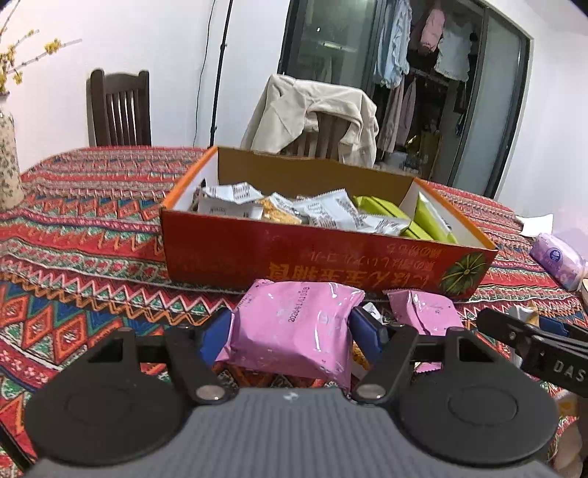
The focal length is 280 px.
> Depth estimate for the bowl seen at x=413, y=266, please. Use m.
I don't see any bowl in this image.
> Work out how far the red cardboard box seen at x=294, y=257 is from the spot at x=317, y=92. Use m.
1.065 m
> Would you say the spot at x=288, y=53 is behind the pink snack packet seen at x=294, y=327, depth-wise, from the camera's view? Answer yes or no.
yes
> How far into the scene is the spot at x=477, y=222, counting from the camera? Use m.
0.521 m
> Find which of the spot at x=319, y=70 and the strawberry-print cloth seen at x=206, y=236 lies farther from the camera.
This image doesn't seem to have a strawberry-print cloth in it.
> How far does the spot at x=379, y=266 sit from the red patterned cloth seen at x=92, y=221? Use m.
0.336 m
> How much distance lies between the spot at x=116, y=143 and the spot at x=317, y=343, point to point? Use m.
0.961 m
